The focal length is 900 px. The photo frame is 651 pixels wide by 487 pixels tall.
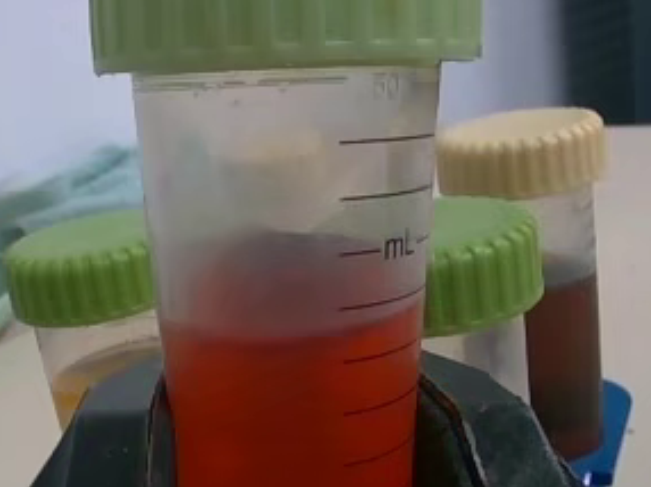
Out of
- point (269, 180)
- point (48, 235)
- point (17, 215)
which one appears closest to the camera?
point (269, 180)

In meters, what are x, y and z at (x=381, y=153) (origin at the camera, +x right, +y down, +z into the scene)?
(0.004, -0.007, 0.075)

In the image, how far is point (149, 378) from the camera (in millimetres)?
85

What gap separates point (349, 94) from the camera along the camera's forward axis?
7.2 cm

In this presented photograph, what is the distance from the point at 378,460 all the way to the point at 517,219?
0.07 m

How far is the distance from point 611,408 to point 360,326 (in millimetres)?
166

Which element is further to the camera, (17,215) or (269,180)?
(17,215)

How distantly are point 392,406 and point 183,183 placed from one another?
26mm

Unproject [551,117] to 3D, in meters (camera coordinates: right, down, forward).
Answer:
(0.047, -0.026, 0.198)

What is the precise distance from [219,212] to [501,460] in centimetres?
3.0

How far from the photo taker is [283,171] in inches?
2.86

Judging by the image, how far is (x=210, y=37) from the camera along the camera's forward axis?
0.07 meters

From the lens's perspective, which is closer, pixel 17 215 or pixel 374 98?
pixel 374 98

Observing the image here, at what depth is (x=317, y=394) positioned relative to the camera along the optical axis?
2.95 inches

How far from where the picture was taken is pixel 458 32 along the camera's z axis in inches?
2.88

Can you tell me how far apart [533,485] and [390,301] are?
0.061ft

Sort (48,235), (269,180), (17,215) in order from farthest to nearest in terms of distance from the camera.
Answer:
(17,215) → (48,235) → (269,180)

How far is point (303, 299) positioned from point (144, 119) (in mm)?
21

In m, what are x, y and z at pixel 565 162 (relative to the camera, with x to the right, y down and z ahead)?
(0.046, -0.015, 0.183)

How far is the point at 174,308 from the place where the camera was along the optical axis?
7.9 cm

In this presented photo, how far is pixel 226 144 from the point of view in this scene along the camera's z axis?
0.07 metres

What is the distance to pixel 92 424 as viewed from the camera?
2.95 inches
